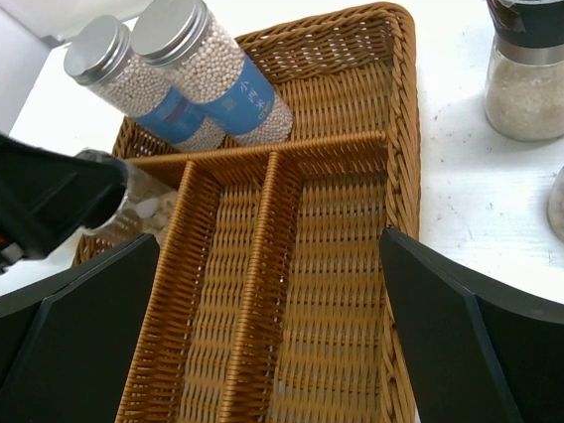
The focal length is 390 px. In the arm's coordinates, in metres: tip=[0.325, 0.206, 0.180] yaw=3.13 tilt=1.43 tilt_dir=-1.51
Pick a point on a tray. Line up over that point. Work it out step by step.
Tray: at (269, 327)
Where the gripper would land: (376, 318)
Gap right in the picture: about -0.072 m
Gap up in the picture: about -0.002 m
Picture right, in the arm's axes = (cos(yaw), sin(yaw)) = (cos(3.13), sin(3.13)) = (-1.000, 0.012)
Picture up, in the arm's axes = (-sin(yaw), cos(yaw)) = (-0.012, -1.000)
Move = gap right * picture right + gap up * picture up = -0.072 * (-1.000, 0.012) + (-0.002) * (-0.012, -1.000) = (0.072, 0.001) m
Target = tip + move = (0.325, 0.206) + (0.072, 0.001) = (0.397, 0.207) m
Length of the move = sqrt(0.072^2 + 0.001^2) = 0.072 m
Lined up already (within 0.02 m)? 0.072 >= 0.02, so no
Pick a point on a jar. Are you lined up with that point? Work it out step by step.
Jar: at (178, 37)
Where the gripper would land: (376, 318)
Gap right in the picture: about -0.064 m
Gap up in the picture: about 0.150 m
Picture right, in the arm's axes = (cos(yaw), sin(yaw)) = (cos(3.13), sin(3.13)) = (-1.000, 0.012)
Picture up, in the arm's axes = (-sin(yaw), cos(yaw)) = (-0.012, -1.000)
Move = gap right * picture right + gap up * picture up = -0.064 * (-1.000, 0.012) + 0.150 * (-0.012, -1.000) = (0.062, -0.151) m
Target = tip + move = (0.325, 0.206) + (0.062, -0.151) = (0.387, 0.055) m
Length of the move = sqrt(0.062^2 + (-0.151)^2) = 0.163 m
Lined up (within 0.02 m)? 0.163 >= 0.02, so no
